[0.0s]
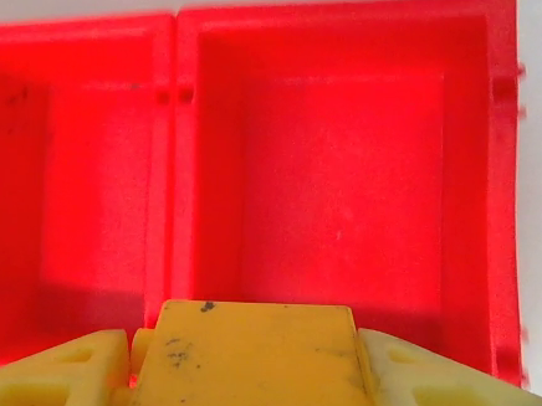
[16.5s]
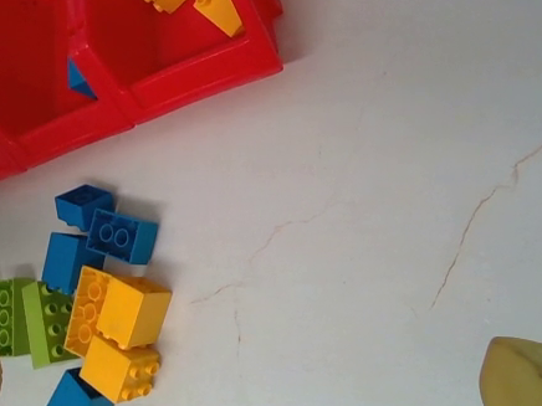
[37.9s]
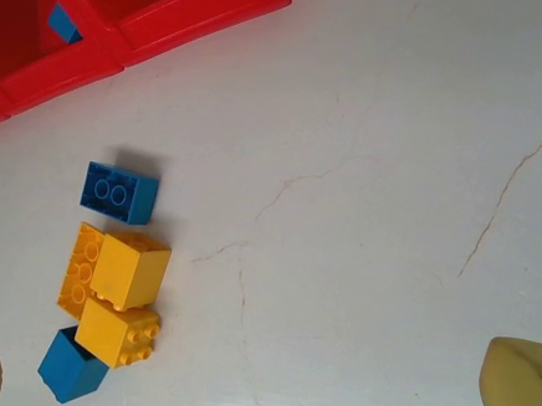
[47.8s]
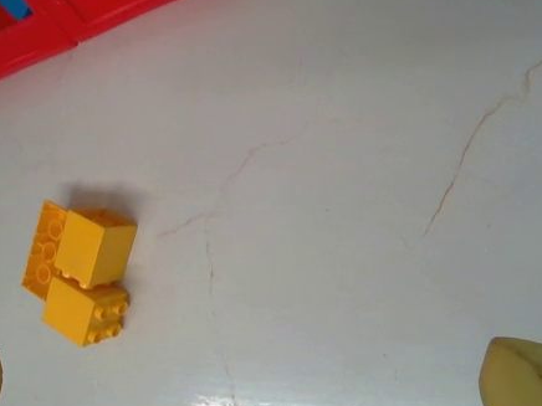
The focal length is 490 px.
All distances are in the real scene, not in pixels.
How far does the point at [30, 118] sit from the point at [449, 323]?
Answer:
Around 312 millimeters, point to point.
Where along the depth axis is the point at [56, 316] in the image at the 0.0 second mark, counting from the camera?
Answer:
The point at [56, 316] in the image at the 0.0 second mark sits about 276 millimeters away.
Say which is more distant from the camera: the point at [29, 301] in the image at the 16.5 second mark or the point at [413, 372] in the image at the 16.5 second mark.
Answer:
Farther: the point at [29, 301] in the image at the 16.5 second mark
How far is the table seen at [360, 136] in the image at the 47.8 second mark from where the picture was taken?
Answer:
Its depth is about 255 millimeters.
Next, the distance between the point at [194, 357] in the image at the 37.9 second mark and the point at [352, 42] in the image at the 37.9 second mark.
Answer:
Around 212 millimeters.
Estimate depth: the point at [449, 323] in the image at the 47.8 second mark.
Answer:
Maybe 239 millimeters.
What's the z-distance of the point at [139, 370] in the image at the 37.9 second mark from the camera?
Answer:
Close to 330 millimeters.
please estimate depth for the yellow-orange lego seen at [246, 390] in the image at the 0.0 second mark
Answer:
Approximately 73 millimeters.
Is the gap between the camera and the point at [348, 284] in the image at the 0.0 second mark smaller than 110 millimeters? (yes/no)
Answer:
no
